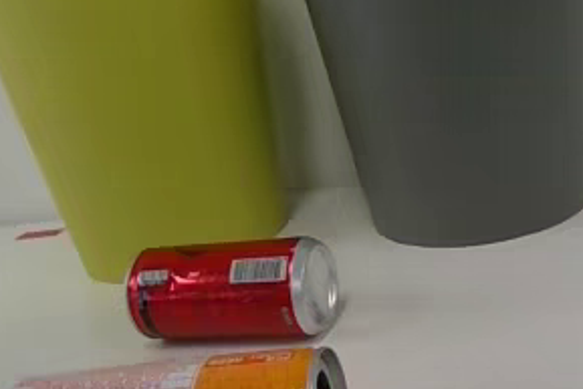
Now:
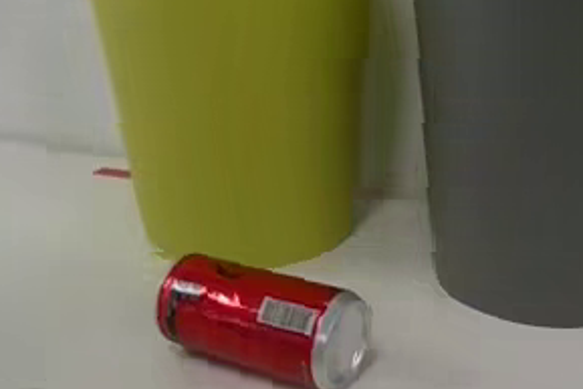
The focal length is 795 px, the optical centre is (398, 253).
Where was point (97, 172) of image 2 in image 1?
[20, 237]
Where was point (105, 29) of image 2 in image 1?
[8, 68]
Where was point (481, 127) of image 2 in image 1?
[389, 70]
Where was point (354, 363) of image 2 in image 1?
[330, 303]
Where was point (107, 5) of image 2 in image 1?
[6, 42]
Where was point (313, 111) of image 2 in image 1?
[227, 105]
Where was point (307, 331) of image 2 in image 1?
[281, 277]
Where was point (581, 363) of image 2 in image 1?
[534, 260]
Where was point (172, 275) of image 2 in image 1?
[134, 273]
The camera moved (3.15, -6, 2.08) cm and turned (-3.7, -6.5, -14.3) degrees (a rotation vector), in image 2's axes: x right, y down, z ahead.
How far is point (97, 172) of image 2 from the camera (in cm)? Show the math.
In image 1: (20, 237)
Lens distortion: small
Corrected for the turn = (20, 237) rotated by (3.7, 6.5, 14.3) degrees = (143, 109)
Parallax in y = 109 - 172 = -63 px
Pixels from centre = 109 - 253 = -144 px
Depth = (focal length × move down - pixels from centre × move ahead) / parallax = (795 × (-6) - (-144) × 2.08) / (-63) = (-4770 - (-299.52)) / (-63) = -4470.48 / (-63) = 71.0 cm
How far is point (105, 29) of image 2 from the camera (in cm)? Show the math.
In image 1: (8, 68)
Lens distortion: small
Corrected for the turn = (8, 68) rotated by (3.7, 6.5, 14.3) degrees = (168, -55)
Parallax in y = -55 - 29 = -84 px
Pixels from centre = -55 - 253 = -308 px
Depth = (focal length × move down - pixels from centre × move ahead) / parallax = (795 × (-6) - (-308) × 2.08) / (-84) = (-4770 - (-640.64)) / (-84) = -4129.36 / (-84) = 49.2 cm
